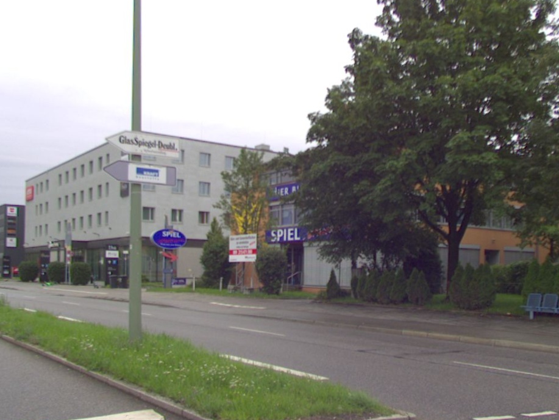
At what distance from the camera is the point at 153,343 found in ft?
30.3

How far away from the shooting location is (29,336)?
38.8 ft

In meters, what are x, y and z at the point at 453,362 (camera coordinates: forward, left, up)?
(11.08, -3.25, -2.75)

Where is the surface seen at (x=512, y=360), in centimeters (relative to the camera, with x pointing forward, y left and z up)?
(1141, -449, -281)

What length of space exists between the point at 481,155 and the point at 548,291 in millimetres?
4674

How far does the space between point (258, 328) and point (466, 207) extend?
31.6 feet

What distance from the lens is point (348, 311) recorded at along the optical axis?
79.1 feet

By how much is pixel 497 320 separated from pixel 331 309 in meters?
7.65

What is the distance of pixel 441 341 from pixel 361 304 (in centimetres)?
1025

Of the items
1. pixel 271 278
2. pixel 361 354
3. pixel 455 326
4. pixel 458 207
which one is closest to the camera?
pixel 361 354

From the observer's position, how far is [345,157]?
25514mm

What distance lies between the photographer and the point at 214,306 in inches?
1174

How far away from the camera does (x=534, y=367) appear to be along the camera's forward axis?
10.6 metres

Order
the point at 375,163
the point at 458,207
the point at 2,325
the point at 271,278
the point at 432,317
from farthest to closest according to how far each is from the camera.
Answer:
the point at 271,278
the point at 375,163
the point at 458,207
the point at 432,317
the point at 2,325

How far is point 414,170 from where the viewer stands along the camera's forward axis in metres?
20.3

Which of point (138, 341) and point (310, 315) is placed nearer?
point (138, 341)

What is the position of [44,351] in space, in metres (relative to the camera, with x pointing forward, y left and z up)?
(10.33, 4.00, -2.35)

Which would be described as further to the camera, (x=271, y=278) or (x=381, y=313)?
(x=271, y=278)

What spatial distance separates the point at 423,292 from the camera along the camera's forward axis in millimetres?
22820

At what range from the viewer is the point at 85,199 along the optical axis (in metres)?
74.2

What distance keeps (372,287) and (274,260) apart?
8766 mm

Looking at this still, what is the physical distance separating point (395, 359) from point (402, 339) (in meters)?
4.29

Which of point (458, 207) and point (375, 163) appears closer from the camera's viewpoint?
point (458, 207)
